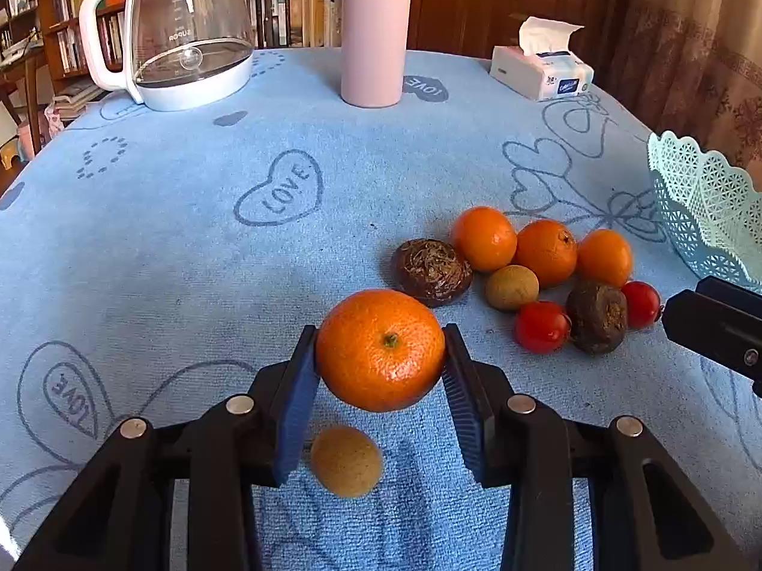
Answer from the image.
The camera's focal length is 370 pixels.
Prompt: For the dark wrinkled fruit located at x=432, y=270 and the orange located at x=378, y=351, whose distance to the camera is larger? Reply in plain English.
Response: The dark wrinkled fruit, I'd say.

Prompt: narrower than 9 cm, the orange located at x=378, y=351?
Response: yes

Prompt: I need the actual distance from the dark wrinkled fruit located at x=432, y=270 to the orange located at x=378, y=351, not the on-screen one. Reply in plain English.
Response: Estimated: 8.8 cm.

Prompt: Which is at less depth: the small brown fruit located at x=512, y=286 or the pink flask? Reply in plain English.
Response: the small brown fruit

